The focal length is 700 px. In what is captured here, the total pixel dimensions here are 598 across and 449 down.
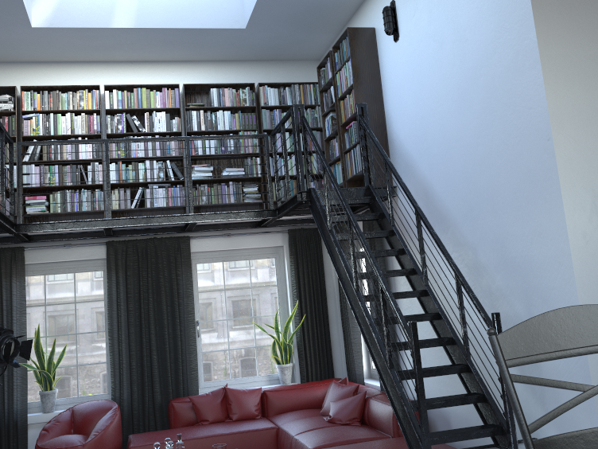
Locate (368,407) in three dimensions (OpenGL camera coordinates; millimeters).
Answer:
(645, -1686, -6699)

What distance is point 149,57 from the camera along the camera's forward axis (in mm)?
8254

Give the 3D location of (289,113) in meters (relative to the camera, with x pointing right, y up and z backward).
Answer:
(-0.10, 1.07, -6.75)

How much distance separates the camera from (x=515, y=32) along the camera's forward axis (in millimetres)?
4506

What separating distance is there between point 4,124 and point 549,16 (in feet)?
19.2

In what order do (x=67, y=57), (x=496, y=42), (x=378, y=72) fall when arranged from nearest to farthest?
(x=496, y=42), (x=378, y=72), (x=67, y=57)

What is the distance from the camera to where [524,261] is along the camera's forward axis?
4.64 m

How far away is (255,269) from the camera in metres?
8.53

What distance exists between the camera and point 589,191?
13.9ft

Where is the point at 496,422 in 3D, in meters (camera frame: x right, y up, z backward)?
(1.25, -1.24, -4.58)

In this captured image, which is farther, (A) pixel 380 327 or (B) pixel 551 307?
(A) pixel 380 327

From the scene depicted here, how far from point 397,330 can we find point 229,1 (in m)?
3.94

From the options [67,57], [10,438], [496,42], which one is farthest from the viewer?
[67,57]

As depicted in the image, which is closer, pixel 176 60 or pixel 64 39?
pixel 64 39

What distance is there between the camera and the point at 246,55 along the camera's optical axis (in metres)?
8.47

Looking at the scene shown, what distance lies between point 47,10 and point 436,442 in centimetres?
564

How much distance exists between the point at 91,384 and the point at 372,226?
3600 millimetres

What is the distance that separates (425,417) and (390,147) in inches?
122

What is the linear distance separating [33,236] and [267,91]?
10.3 ft

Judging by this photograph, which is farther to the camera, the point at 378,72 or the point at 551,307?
the point at 378,72

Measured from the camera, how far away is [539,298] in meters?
4.51

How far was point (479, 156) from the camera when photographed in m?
5.10

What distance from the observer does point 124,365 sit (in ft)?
25.5
